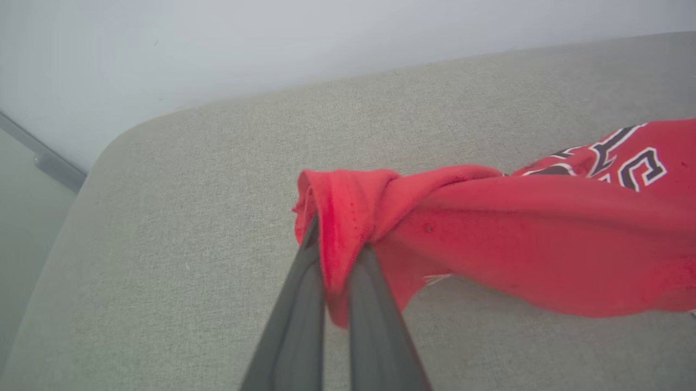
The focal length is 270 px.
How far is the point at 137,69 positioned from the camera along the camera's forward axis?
49.4 centimetres

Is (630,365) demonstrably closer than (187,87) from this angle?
Yes

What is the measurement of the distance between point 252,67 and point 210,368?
502 mm

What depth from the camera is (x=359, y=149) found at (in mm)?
305

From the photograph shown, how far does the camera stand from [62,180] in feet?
2.08

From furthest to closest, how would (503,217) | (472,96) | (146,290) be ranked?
(472,96) > (146,290) > (503,217)

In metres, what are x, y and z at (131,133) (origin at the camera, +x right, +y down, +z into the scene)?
(-0.339, -0.086, 0.413)

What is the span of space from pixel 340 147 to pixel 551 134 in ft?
0.77

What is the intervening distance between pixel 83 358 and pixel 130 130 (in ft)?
1.12

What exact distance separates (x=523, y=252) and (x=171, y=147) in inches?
16.18

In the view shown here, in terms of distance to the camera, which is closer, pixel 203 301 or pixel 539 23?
pixel 203 301

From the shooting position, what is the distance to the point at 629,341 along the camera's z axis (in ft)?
0.60

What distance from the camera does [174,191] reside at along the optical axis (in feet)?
1.01

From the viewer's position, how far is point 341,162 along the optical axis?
0.968ft

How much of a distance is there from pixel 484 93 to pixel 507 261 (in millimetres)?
252

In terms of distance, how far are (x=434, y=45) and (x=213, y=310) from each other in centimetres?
57.8

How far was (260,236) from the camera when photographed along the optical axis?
0.844 feet

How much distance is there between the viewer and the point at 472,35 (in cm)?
52.4

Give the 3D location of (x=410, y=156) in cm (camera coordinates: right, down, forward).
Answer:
(7.0, -3.4, 29.0)

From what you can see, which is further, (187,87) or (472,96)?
(187,87)

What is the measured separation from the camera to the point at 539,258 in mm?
169

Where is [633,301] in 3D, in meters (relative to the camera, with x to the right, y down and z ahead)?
(0.209, 0.083, 0.179)

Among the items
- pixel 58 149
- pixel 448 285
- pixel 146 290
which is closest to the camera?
pixel 448 285
